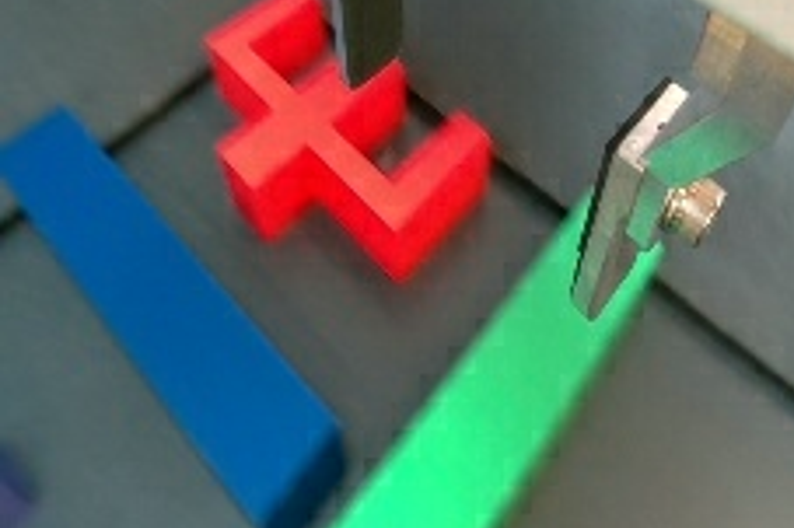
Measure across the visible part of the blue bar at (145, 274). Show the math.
Real span ≈ 19.7 cm
Edge pixels: (35, 128), (319, 505)
Span in pixels = √((319 - 35)² + (505 - 128)²) = 472 px
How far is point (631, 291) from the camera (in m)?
0.23
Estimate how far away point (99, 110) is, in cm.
30.2
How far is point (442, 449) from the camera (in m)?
0.19
